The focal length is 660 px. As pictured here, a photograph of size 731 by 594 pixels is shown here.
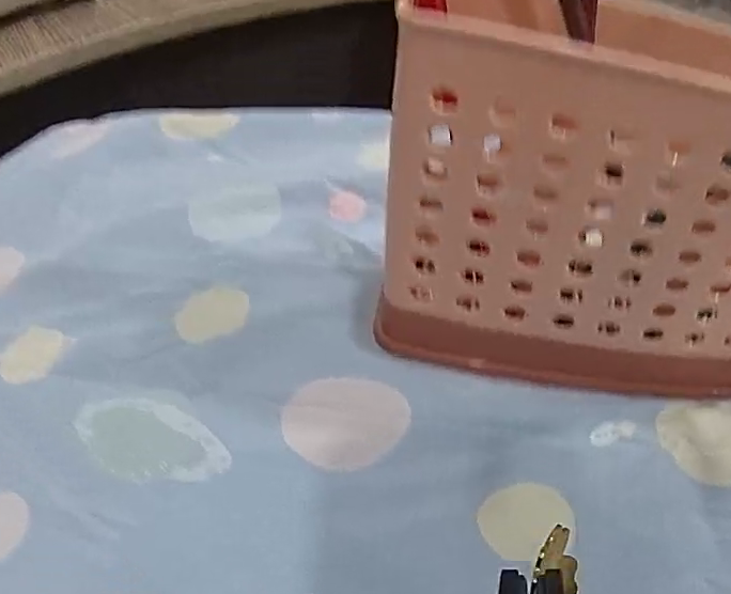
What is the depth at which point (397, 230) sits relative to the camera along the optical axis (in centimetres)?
24.5

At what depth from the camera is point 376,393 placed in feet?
0.856

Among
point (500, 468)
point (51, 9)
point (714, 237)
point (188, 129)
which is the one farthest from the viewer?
point (51, 9)

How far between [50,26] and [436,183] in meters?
0.460

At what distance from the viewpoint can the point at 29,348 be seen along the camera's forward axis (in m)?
0.282

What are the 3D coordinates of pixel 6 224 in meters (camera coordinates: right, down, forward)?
(-0.218, -0.051, 0.353)

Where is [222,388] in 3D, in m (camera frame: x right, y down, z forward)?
(-0.059, 0.035, 0.262)

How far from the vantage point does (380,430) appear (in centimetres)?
24.8

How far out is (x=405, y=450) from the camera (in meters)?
0.240

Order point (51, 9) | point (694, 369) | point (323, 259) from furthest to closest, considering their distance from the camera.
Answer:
point (51, 9) > point (323, 259) > point (694, 369)

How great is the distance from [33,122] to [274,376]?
1.250ft

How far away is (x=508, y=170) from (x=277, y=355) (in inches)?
4.84

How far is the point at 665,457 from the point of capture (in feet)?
0.772

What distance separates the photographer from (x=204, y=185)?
358 millimetres

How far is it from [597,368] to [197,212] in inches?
8.54

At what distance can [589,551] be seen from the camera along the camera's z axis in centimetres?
20.6

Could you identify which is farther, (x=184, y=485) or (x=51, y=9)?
(x=51, y=9)

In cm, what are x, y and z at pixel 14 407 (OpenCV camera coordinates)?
(-15.6, 3.9, 25.7)

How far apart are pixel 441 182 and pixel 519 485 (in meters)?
0.113

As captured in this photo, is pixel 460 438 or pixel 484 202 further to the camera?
pixel 460 438

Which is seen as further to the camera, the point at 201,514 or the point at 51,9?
the point at 51,9

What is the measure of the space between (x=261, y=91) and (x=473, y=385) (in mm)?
482

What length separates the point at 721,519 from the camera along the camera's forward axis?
212 mm
